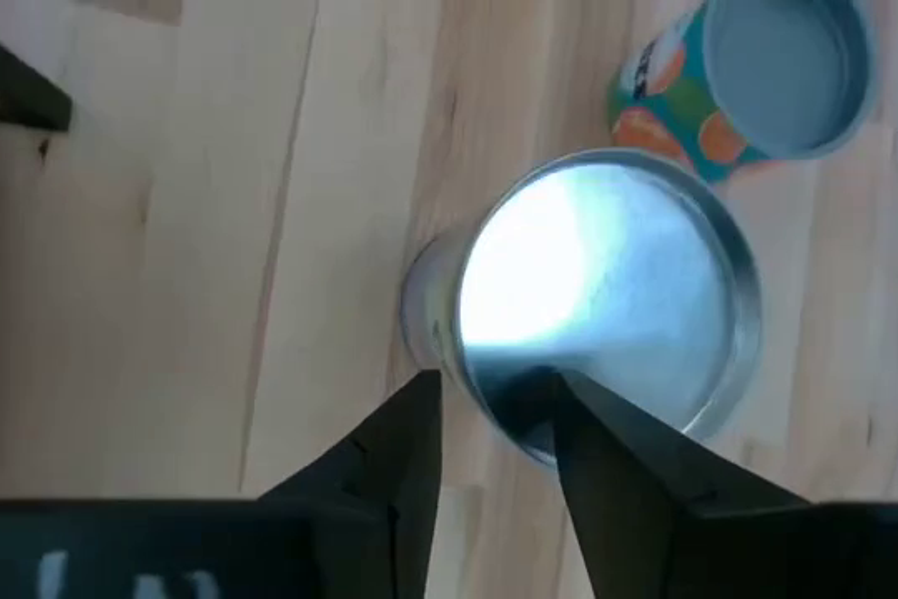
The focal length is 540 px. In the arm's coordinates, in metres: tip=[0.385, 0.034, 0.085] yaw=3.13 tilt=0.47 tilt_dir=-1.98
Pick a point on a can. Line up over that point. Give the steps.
Can: pixel (745, 92)
Where the gripper would land: (495, 395)
Error right in the picture ~ 0.090 m
Error up in the picture ~ 0.088 m
Picture right, in the arm's axes = (cos(yaw), sin(yaw)) = (cos(3.13), sin(3.13)) = (-1.000, 0.012)
Picture up, in the arm's axes = (-sin(yaw), cos(yaw)) = (-0.012, -1.000)
Move = error right * picture right + error up * picture up = 0.090 * (-1.000, 0.012) + 0.088 * (-0.012, -1.000) = (-0.091, -0.087) m
Goal = tip + move = (0.385, 0.034) + (-0.091, -0.087) = (0.294, -0.053) m
Length of the move = sqrt((-0.091)**2 + (-0.087)**2) = 0.126 m
Lined up already (within 0.02 m)? 0.126 >= 0.02, so no
